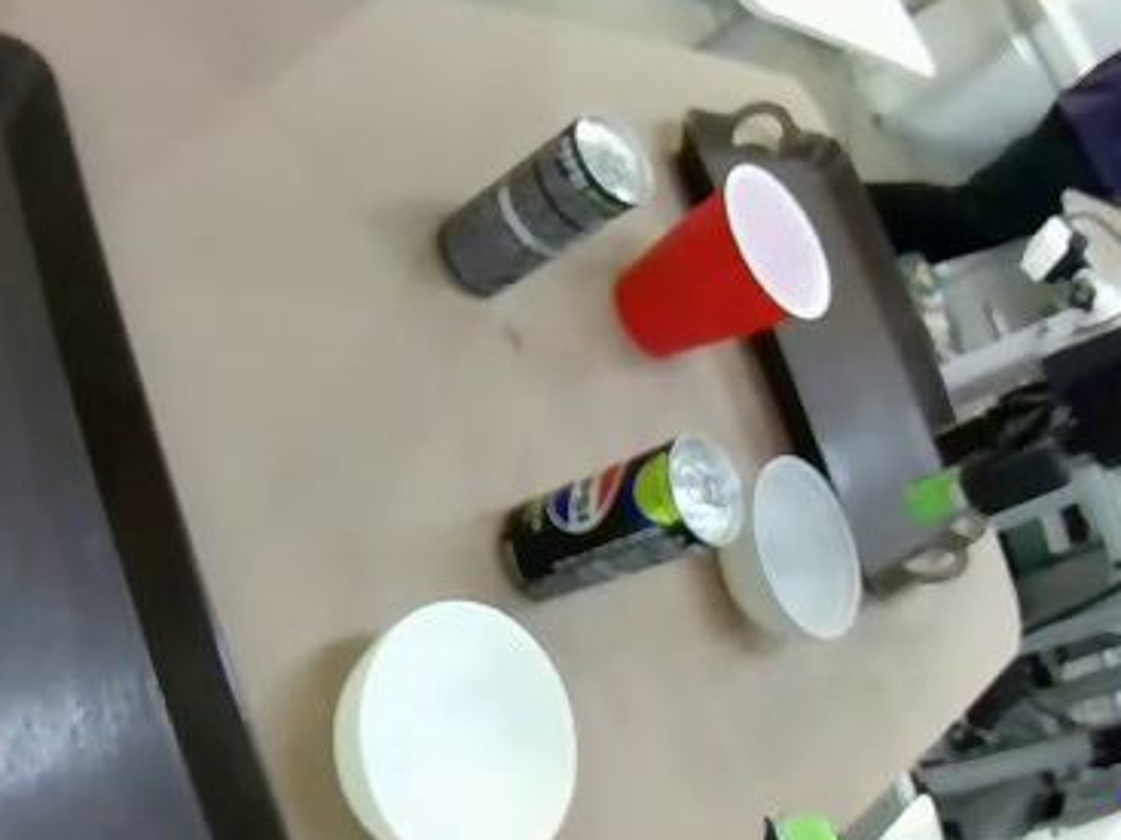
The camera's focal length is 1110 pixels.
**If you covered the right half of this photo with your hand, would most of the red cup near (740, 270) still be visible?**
No

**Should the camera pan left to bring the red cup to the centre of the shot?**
No

